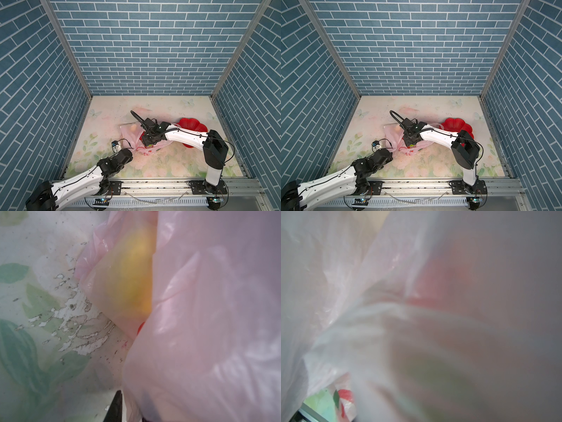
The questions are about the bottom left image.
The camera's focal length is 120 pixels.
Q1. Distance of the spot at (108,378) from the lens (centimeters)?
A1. 12 cm

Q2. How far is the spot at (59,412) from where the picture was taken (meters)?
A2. 0.09 m

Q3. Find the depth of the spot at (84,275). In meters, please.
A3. 0.12 m

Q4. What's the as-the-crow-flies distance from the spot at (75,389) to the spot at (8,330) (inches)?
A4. 3 in

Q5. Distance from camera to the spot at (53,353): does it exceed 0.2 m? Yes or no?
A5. No

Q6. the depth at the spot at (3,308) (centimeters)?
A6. 9 cm

